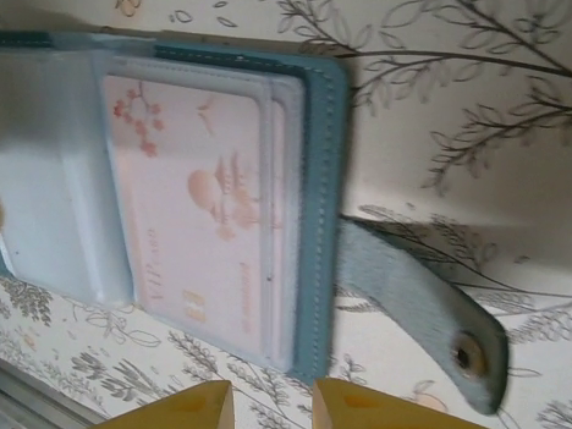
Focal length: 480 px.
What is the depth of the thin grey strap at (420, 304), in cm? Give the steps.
Real span: about 5.3 cm
Edge pixels: (339, 231), (507, 383)
Apparent span = sqrt((507 - 339)^2 + (383 - 231)^2) = 227 px
Depth = focal length * real span / apparent span = 480 * 5.3 / 227 = 11.2 cm
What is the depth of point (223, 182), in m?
0.133
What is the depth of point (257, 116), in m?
0.121
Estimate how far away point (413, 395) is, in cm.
14.3
